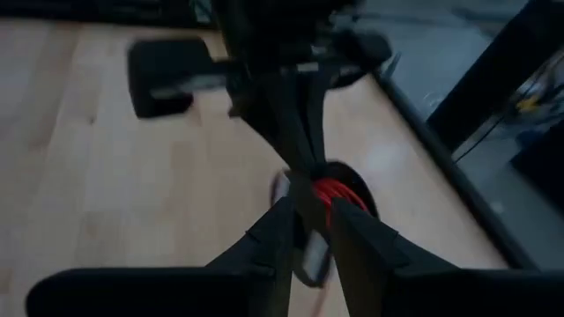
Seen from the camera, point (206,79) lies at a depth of 7 in.
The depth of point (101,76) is 16 in.
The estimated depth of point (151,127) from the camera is 15 in.
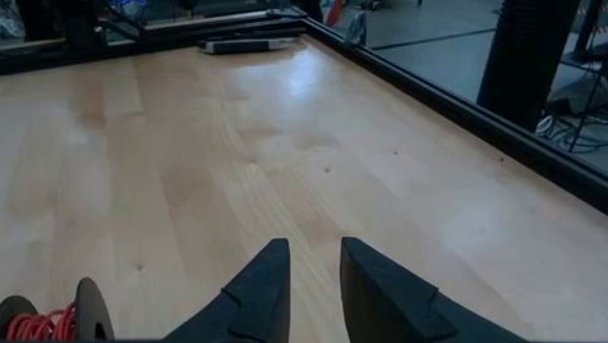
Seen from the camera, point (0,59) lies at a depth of 23 in.
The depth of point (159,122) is 18 in.
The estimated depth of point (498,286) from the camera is 10 in.
